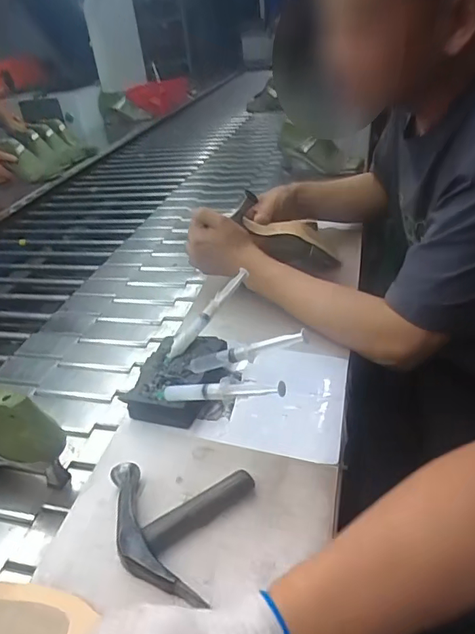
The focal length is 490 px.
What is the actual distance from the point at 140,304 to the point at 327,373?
0.44m

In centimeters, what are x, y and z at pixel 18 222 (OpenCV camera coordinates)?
(-62.8, -27.1, 139.1)

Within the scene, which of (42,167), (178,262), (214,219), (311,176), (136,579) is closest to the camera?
(136,579)

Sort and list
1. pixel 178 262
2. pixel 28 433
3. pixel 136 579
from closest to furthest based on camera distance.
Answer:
pixel 136 579, pixel 28 433, pixel 178 262

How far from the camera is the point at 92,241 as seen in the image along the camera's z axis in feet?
3.96

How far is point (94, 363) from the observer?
770mm

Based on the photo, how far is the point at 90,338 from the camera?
2.722 ft

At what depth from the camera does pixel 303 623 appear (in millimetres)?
307

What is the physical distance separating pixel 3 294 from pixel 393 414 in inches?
31.70

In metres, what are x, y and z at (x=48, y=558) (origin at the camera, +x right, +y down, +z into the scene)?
(-0.169, 0.216, 0.435)

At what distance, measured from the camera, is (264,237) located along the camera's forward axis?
752 mm

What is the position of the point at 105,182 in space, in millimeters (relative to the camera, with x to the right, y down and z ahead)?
(-462, -471, 1700)

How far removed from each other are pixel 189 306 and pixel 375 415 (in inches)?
14.40

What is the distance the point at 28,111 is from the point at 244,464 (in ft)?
7.49

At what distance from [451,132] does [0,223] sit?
120.5 centimetres

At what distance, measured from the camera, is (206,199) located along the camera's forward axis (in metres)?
1.42

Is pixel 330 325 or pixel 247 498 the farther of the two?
pixel 330 325

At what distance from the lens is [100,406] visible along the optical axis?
0.69 meters

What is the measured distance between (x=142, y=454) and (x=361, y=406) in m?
0.40

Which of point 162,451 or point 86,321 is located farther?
point 86,321

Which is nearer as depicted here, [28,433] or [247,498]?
[247,498]

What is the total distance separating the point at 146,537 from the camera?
1.387 ft

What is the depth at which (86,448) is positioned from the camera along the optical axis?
2.036 ft
